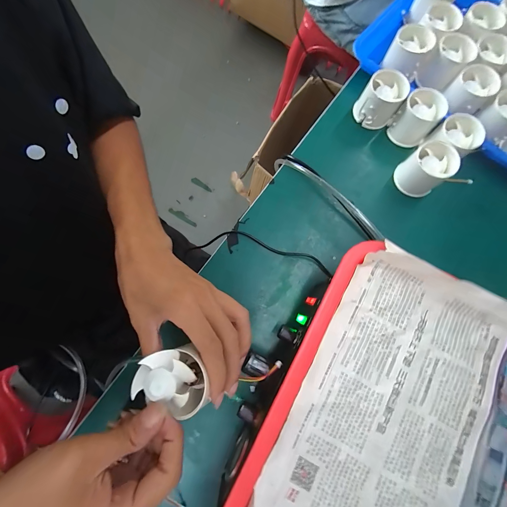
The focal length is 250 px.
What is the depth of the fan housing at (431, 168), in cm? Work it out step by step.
Edges: (397, 189), (455, 148)
Physical size ≈ 9.4 cm
Size in the image = sqrt((455 - 397)^2 + (189 - 148)^2) = 71 px
Depth = focal length * physical size / size in the image = 250 * 9.4 / 71 = 33.1 cm
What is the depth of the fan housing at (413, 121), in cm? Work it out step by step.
Edges: (436, 90), (397, 146)
Physical size ≈ 9.5 cm
Size in the image = sqrt((436 - 397)^2 + (146 - 90)^2) = 68 px
Depth = focal length * physical size / size in the image = 250 * 9.5 / 68 = 34.9 cm
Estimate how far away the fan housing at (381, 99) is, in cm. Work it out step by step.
Edges: (400, 72), (361, 126)
Physical size ≈ 9.4 cm
Size in the image = sqrt((400 - 361)^2 + (126 - 72)^2) = 67 px
Depth = focal length * physical size / size in the image = 250 * 9.4 / 67 = 35.1 cm
